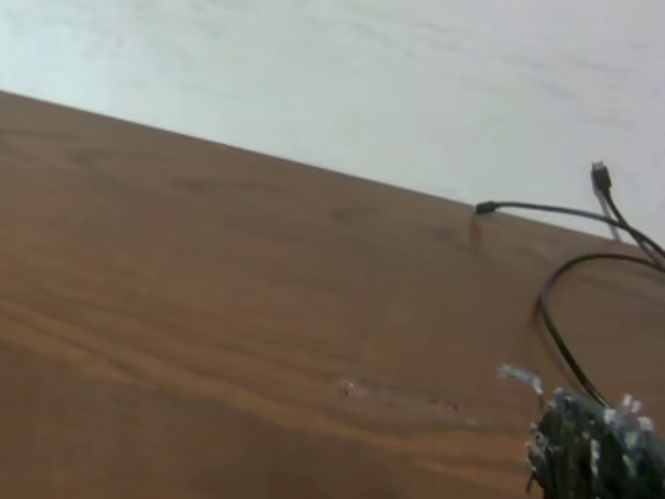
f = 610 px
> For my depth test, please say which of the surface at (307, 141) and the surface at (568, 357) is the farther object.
surface at (307, 141)
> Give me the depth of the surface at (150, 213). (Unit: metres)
0.466
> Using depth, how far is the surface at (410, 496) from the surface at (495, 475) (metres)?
0.054
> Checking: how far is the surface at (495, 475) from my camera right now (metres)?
0.336
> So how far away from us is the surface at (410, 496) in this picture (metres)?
0.309
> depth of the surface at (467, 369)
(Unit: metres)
0.407
